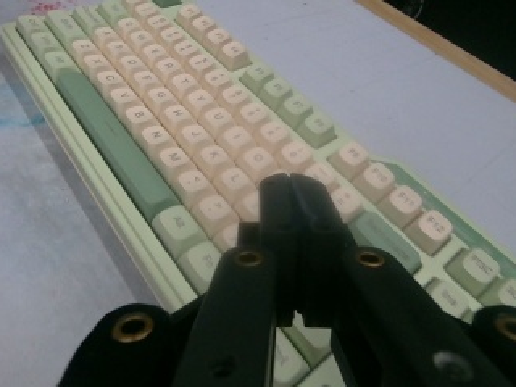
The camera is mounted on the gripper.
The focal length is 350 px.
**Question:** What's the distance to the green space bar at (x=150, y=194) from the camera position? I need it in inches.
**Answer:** 6.6 in.

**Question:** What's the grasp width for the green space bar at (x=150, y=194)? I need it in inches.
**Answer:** 0.7 in.

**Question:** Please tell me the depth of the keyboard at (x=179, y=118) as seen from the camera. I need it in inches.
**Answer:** 7.9 in.

